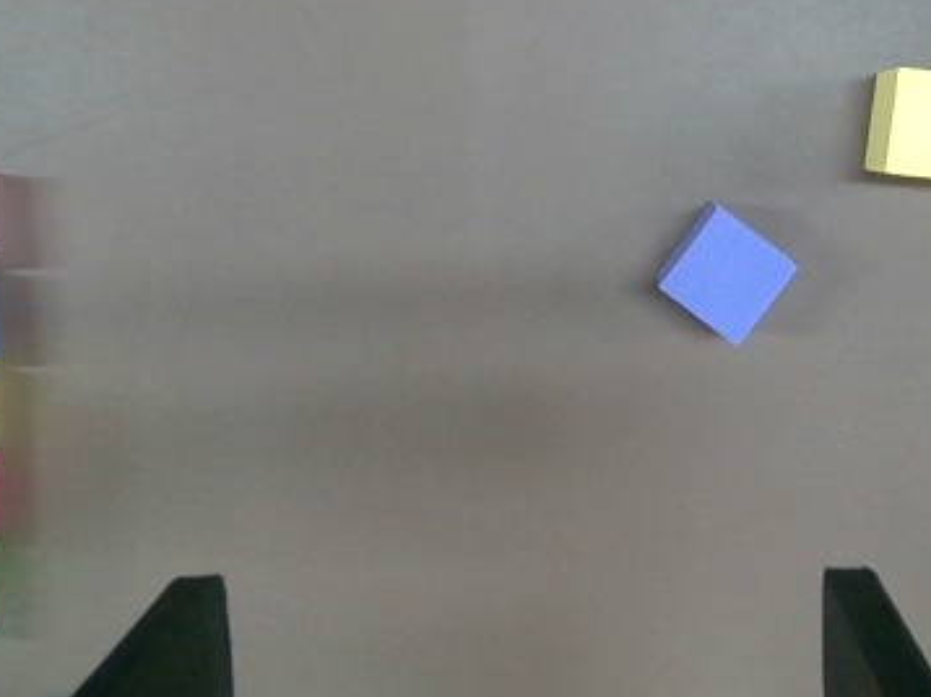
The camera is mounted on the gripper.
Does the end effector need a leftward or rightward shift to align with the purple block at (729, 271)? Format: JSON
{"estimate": "right"}
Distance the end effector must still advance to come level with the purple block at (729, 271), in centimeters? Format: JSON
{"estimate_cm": 43.1}
